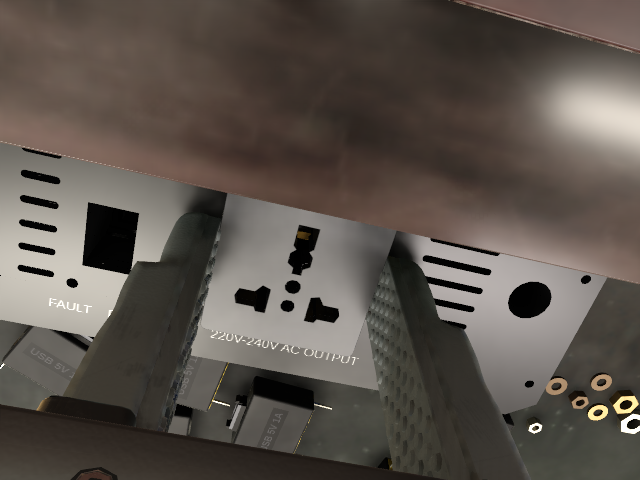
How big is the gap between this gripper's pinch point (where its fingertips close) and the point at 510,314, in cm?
6.3

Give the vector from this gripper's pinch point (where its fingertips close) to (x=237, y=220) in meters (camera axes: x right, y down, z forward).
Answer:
(-0.015, -0.013, -0.010)

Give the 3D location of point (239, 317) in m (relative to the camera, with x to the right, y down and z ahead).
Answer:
(-0.022, 0.021, 0.156)

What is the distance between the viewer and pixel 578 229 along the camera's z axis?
0.111m

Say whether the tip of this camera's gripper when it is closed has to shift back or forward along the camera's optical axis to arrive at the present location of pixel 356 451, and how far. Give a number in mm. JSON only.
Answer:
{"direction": "forward", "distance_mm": 83}

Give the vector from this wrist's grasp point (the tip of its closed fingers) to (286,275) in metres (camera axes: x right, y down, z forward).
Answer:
(-0.003, 0.002, -0.002)

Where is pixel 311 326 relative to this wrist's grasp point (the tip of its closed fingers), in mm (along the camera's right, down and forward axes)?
(4, 16, 5)

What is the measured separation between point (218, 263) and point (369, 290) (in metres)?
0.041

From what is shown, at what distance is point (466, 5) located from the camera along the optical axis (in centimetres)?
9.2

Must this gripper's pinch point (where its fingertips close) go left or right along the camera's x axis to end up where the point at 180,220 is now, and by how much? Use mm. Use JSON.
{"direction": "left", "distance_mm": 28}

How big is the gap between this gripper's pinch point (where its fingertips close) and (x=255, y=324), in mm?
20

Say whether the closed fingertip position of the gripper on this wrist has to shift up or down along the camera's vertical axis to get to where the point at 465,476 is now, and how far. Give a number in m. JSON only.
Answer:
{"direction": "down", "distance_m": 0.029}

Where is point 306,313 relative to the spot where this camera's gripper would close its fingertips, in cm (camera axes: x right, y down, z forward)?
(0.2, 1.3, 0.8)

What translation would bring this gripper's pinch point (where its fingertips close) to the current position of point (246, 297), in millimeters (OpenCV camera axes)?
(-14, 8, 5)

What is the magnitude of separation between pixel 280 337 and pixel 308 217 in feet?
0.123

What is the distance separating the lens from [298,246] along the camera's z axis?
0.524 feet

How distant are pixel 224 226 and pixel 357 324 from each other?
0.046m

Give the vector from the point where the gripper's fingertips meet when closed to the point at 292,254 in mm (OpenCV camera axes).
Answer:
(-1, -4, 3)

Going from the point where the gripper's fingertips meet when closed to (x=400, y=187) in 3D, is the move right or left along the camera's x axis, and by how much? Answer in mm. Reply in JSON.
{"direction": "right", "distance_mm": 21}

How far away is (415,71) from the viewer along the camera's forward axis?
9.7 centimetres
